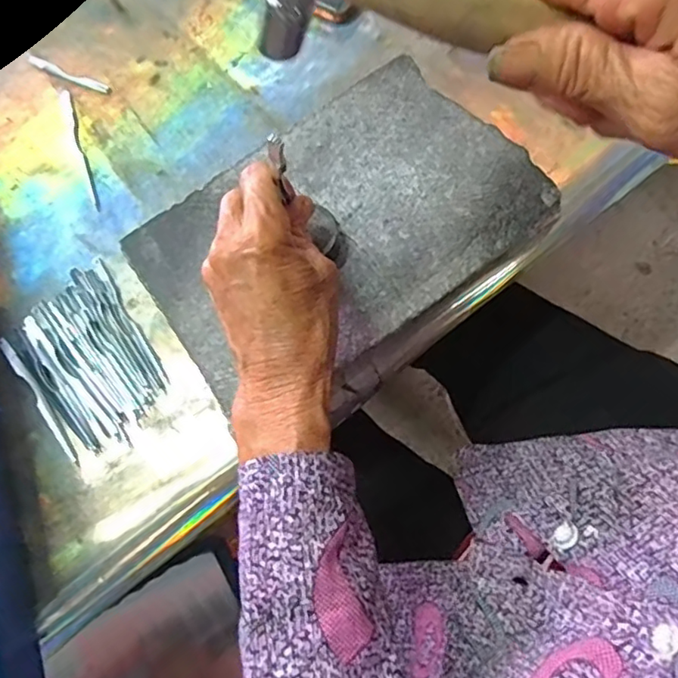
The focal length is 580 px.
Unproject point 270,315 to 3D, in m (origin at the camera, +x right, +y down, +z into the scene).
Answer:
(-0.031, -0.011, 0.267)

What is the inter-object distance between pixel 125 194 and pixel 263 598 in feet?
1.072

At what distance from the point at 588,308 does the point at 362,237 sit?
71.9cm

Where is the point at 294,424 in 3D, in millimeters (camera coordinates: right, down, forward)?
(-20, 39, 267)

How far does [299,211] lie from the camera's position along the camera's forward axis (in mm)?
313

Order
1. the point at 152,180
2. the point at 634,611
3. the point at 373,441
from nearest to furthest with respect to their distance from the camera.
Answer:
the point at 634,611, the point at 152,180, the point at 373,441

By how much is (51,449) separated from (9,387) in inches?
2.15

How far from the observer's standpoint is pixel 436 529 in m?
0.491

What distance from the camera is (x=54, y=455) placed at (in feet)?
1.307

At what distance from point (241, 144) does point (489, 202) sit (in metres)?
0.203

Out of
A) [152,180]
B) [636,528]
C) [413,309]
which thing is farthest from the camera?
[152,180]

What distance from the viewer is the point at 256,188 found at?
275mm

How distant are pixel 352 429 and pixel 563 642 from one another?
0.942 feet

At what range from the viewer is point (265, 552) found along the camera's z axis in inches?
10.01

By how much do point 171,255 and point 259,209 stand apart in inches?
4.88

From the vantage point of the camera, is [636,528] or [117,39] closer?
[636,528]

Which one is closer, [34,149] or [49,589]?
[49,589]

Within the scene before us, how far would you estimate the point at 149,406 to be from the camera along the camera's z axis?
0.404 meters

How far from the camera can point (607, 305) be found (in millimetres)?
955

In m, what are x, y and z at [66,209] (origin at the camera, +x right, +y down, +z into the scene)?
(-0.211, -0.100, 0.450)

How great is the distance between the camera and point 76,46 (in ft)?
1.585

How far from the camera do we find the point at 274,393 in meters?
0.274
